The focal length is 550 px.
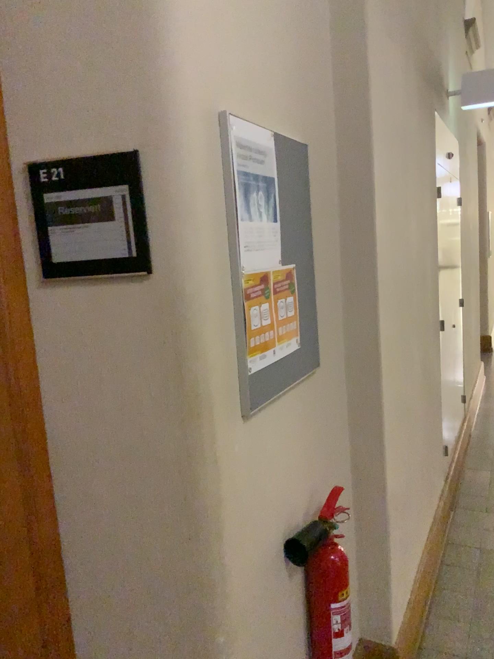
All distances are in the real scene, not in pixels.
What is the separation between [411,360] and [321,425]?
78cm

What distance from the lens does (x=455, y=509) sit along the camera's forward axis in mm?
3104

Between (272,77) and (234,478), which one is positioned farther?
(272,77)

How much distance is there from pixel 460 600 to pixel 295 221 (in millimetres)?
1923

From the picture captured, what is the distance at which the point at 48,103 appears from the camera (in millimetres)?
959

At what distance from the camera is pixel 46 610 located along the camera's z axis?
1.07 m

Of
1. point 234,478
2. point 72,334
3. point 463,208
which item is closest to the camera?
point 72,334

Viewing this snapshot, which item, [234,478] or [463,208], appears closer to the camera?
[234,478]

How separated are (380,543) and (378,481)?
0.21 metres

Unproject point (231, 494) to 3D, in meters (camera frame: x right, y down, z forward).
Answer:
(-0.03, 0.34, 1.08)

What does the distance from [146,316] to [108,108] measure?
0.36 meters

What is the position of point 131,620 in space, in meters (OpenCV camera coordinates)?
(-0.23, 0.59, 1.08)

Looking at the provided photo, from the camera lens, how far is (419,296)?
232 centimetres

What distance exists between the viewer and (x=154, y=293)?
0.97 metres

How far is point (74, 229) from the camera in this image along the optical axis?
0.97 metres

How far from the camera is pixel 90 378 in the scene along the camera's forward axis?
102cm

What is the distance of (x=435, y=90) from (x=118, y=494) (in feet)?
8.85

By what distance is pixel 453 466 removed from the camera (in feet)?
11.2

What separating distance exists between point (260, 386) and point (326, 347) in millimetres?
508

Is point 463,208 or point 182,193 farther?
point 463,208

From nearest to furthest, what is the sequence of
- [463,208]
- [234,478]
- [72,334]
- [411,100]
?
[72,334]
[234,478]
[411,100]
[463,208]

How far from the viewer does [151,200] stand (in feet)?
3.09

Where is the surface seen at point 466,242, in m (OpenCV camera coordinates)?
(1.41, -0.51, 3.49)
